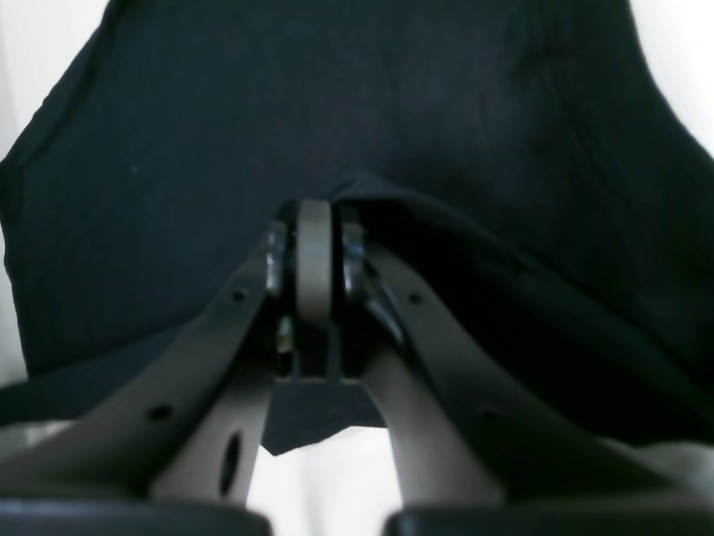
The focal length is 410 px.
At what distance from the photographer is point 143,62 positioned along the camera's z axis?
323mm

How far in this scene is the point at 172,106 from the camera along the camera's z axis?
0.979 ft

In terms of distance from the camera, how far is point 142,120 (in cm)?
32.2

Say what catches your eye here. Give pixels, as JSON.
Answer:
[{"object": "T-shirt", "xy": [370, 111]}]

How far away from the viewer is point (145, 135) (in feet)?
1.05

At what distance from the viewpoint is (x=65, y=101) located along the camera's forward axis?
0.39 m

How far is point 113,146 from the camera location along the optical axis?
346 millimetres
